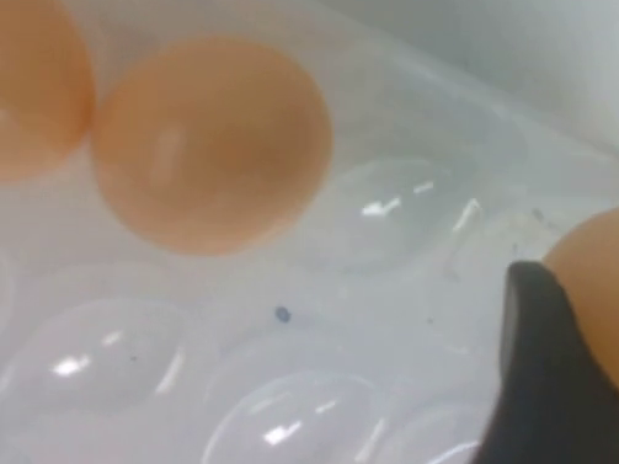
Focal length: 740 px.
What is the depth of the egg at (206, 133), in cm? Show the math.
Actual size ~ 4.6 cm
Edge pixels: (160, 53), (266, 238)
Size in pixels = sqrt((266 - 160)**2 + (238 - 53)**2) = 213 px
Distance = focal length * actual size / size in pixels = 740 * 4.6 / 213 = 16.0 cm
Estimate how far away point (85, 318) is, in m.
0.18
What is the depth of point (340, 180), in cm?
18.2
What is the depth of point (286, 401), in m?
0.18
